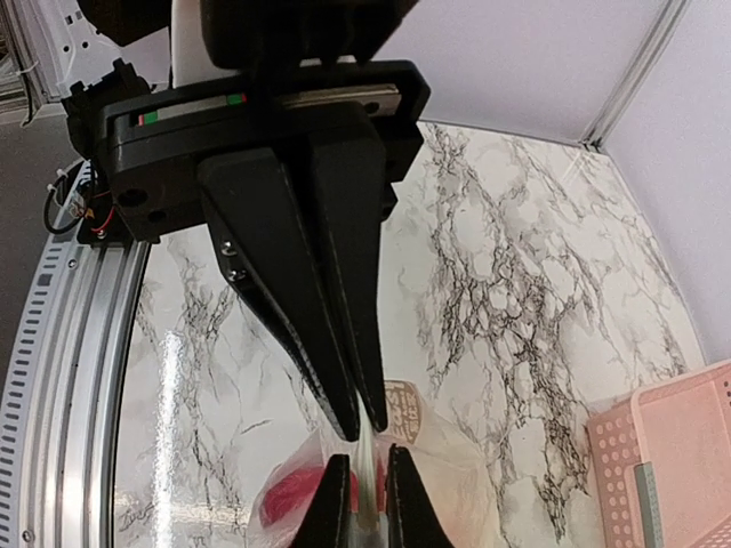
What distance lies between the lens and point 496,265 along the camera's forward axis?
422 millimetres

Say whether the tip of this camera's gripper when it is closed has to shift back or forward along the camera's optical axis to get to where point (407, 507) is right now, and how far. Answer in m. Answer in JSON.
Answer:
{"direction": "back", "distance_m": 0.026}

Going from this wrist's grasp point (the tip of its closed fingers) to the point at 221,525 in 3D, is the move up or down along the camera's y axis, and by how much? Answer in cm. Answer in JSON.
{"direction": "down", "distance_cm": 14.5}

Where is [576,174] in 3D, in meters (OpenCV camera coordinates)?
(0.350, -0.155, 0.549)

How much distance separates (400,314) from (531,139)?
408mm

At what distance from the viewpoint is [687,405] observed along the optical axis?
1.153 feet

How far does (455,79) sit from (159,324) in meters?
0.543

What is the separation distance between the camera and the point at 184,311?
342mm

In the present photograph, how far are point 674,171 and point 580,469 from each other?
49.1cm

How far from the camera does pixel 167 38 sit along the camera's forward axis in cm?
46.7

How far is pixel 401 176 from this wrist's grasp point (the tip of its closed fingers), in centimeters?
10.2

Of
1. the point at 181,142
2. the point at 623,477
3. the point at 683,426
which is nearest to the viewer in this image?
the point at 181,142

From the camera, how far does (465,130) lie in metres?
0.553

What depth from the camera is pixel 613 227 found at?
1.633ft

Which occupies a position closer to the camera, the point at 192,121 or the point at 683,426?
the point at 192,121

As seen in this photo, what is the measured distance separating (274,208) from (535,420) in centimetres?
34.5

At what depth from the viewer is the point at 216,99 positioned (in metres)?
0.092

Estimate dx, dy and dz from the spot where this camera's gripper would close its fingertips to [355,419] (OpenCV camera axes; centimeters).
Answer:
(-0.1, -1.4, 0.2)

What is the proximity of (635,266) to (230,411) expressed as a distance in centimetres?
54.0

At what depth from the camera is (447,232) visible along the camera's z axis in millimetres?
437

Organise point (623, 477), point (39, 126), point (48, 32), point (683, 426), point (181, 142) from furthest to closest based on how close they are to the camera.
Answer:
point (39, 126), point (683, 426), point (623, 477), point (48, 32), point (181, 142)

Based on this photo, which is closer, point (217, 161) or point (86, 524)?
point (217, 161)

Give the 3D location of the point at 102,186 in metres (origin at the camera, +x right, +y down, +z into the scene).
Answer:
(-0.287, -0.096, 0.376)

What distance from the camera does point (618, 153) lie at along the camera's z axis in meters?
0.604

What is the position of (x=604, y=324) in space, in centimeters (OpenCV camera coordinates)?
(29.5, 6.4, 40.2)

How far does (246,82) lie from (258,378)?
0.272 metres

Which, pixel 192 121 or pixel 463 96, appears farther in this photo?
pixel 463 96
